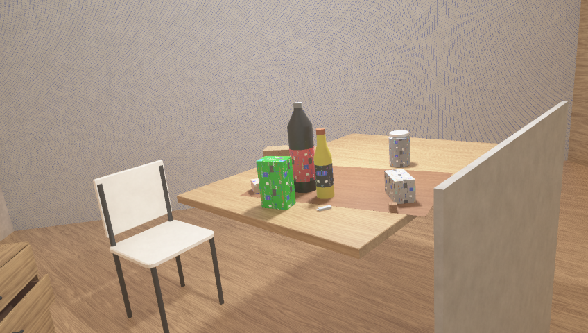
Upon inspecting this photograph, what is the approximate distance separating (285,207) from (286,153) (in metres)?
0.445

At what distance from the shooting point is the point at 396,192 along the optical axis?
124.6 centimetres

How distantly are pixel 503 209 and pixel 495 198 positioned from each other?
87mm

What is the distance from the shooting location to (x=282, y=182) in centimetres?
127.5

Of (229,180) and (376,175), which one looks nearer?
(376,175)

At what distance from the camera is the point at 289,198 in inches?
51.44

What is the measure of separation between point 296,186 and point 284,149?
0.296 m

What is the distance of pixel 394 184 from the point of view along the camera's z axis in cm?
124.5

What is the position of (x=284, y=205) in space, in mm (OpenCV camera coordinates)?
(-30, 124, 1297)

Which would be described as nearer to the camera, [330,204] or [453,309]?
[453,309]

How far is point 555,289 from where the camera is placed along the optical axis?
227.2 centimetres

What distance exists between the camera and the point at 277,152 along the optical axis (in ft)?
5.613

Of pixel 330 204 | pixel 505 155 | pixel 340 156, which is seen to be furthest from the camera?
pixel 340 156

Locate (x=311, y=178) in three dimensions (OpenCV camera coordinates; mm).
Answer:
(62, 42, 1433)

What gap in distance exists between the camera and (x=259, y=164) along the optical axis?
129.4 centimetres

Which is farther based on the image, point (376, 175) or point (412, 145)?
point (412, 145)

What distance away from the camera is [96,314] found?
8.074ft

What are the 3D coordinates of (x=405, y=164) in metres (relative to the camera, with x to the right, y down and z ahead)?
(0.441, -0.007, 1.614)

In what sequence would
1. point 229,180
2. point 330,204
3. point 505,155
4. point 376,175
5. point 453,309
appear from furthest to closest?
1. point 229,180
2. point 376,175
3. point 330,204
4. point 505,155
5. point 453,309

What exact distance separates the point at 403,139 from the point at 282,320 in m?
1.248

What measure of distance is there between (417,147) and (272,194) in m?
0.899

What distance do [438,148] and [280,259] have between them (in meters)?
1.485

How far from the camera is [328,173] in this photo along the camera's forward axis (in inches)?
52.82
